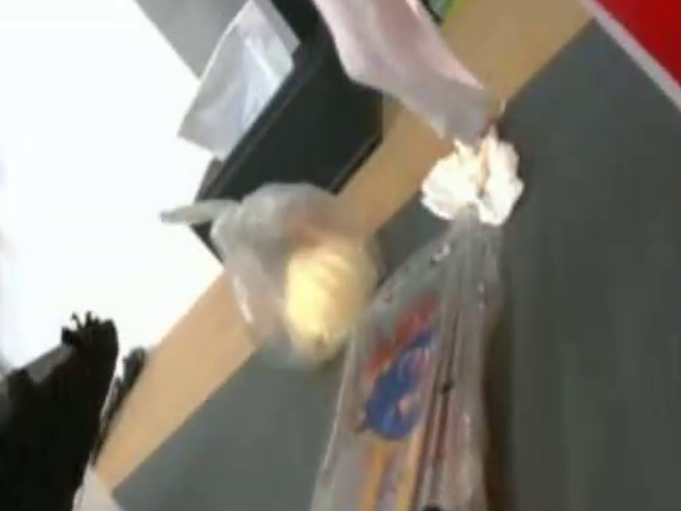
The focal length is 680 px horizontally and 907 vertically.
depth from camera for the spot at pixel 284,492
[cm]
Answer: 43.7 cm
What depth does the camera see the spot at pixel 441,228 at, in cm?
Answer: 45.9 cm
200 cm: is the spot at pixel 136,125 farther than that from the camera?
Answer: no
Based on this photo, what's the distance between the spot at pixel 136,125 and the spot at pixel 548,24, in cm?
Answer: 53.7 cm
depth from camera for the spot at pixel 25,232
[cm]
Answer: 97.5 cm
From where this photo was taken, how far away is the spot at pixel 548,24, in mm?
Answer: 534 mm
